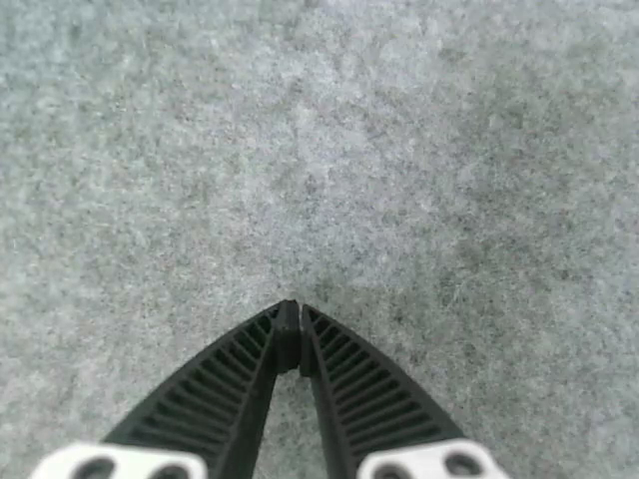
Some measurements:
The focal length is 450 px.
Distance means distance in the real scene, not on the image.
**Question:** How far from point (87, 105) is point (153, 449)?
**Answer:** 4.7 in

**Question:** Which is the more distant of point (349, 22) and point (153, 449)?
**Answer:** point (349, 22)

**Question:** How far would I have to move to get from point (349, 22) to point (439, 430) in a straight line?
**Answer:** 5.2 in

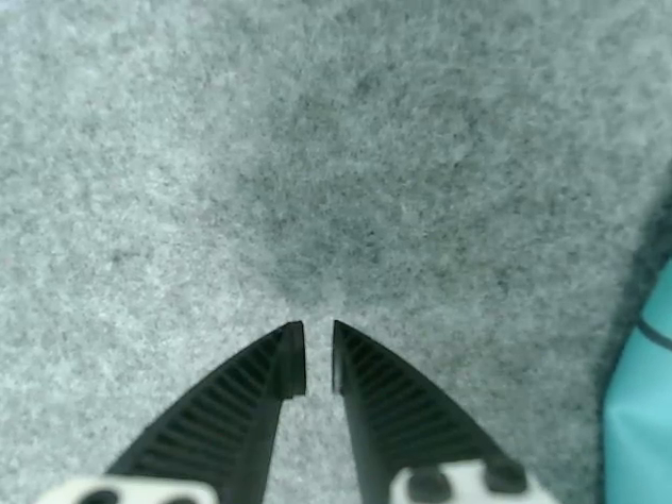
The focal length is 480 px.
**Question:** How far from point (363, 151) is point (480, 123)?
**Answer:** 1.2 in

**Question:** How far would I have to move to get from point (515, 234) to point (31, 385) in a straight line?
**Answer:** 5.7 in

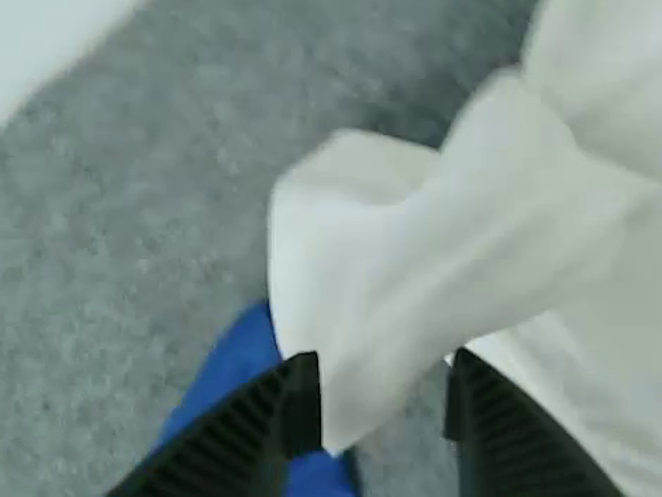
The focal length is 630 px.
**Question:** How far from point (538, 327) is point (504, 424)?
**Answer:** 4.5 in

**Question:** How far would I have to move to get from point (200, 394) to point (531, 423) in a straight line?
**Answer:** 5.5 in

